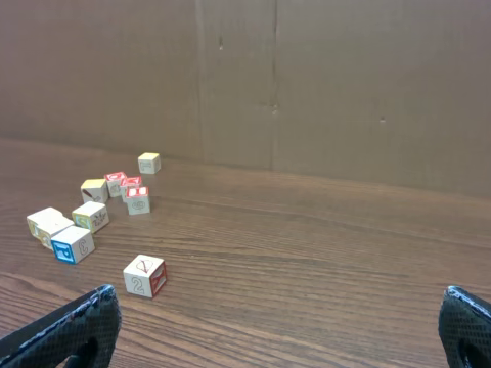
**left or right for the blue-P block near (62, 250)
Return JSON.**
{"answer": "left"}

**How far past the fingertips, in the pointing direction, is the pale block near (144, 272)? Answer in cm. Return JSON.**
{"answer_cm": 19.4}

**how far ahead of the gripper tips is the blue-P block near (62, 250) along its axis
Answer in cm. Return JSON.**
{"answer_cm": 24.1}

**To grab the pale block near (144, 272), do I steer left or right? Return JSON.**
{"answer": "left"}

